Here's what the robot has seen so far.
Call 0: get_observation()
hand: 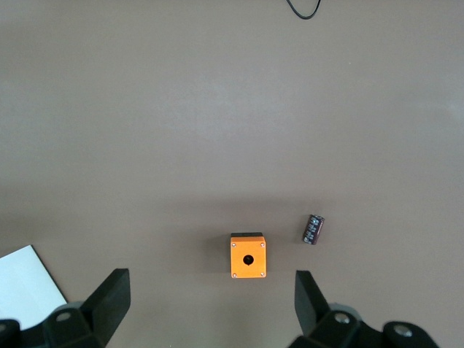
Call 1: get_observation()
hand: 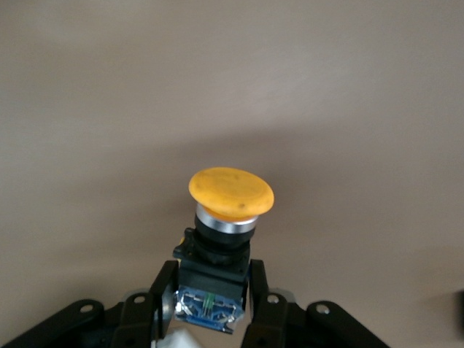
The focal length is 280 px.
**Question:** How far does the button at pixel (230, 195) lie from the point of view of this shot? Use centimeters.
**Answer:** 13.3 centimetres

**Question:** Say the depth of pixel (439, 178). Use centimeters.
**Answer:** 39.5 centimetres

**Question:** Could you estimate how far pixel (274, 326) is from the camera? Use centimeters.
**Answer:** 9.6 centimetres

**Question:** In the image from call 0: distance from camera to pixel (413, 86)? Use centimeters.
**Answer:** 59.8 centimetres

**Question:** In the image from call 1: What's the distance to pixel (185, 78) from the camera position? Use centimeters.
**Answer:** 39.4 centimetres

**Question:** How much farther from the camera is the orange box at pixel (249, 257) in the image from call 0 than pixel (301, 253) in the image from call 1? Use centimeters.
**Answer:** 14.7 centimetres

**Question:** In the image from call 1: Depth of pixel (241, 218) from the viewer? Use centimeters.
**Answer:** 13.3 centimetres

